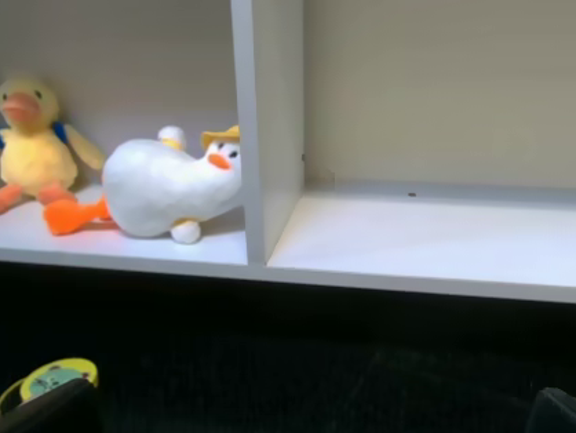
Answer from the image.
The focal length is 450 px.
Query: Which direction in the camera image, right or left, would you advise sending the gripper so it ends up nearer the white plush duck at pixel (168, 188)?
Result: left
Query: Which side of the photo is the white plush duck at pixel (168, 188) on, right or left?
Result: left
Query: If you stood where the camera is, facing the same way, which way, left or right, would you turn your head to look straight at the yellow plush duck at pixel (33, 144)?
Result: left
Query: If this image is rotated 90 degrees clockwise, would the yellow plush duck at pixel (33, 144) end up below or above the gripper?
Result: above
